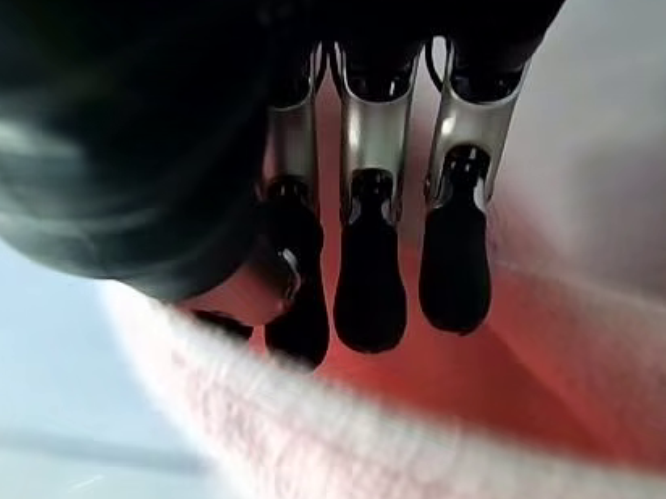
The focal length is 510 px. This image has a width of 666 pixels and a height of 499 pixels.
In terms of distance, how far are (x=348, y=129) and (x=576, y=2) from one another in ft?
0.260

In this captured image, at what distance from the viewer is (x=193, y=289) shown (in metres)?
0.082

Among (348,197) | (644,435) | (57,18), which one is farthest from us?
(644,435)

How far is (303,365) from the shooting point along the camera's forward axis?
14.8 cm

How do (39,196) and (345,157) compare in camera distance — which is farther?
(345,157)

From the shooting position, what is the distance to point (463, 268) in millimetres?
126

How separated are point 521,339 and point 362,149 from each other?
9.2cm

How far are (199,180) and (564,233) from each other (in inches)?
6.18

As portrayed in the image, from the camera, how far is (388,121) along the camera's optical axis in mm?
138

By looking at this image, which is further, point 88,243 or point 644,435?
point 644,435

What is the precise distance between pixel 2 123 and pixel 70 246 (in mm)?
19

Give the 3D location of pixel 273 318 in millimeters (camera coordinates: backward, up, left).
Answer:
(-122, -17, 14)

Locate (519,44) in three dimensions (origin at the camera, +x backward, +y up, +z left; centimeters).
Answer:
(-11.6, 4.3, -4.0)

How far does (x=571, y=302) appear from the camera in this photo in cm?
18.5

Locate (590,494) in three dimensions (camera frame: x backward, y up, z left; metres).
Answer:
(-0.160, -0.081, -0.084)

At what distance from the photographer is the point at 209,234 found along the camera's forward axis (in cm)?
7.2

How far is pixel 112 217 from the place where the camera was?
0.204 ft

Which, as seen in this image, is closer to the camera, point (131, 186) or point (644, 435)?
point (131, 186)

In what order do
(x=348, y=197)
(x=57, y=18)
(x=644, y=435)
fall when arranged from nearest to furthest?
(x=57, y=18)
(x=348, y=197)
(x=644, y=435)

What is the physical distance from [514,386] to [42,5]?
17.4 centimetres

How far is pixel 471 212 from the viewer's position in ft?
0.429

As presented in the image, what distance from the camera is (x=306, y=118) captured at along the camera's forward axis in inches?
5.45

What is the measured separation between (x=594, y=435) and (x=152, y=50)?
0.181 metres
